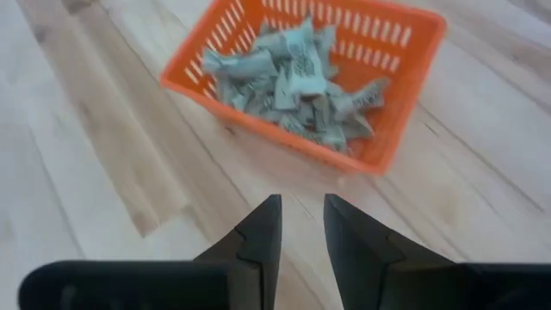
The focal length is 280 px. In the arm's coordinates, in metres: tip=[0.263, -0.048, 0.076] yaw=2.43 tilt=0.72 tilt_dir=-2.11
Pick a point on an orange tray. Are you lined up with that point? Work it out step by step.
Orange tray: pixel (389, 33)
Spot straight below the gripper: (311, 228)
Offset right in the image: about 0.060 m
Offset up in the image: about 0.127 m
Image right, in the arm's axes = (cos(yaw), sin(yaw)) = (cos(2.43), sin(2.43)) = (-0.757, 0.653)
Image up, in the arm's axes = (-sin(yaw), cos(yaw)) = (-0.653, -0.757)
Move = offset right * image right + offset up * image up = 0.060 * (-0.757, 0.653) + 0.127 * (-0.653, -0.757) = (-0.128, -0.057) m
Goal = tip + move = (0.263, -0.048) + (-0.128, -0.057) = (0.135, -0.105) m
Length of the move = sqrt((-0.128)^2 + (-0.057)^2) = 0.140 m
Lined up (within 0.02 m)? 0.140 >= 0.02, so no
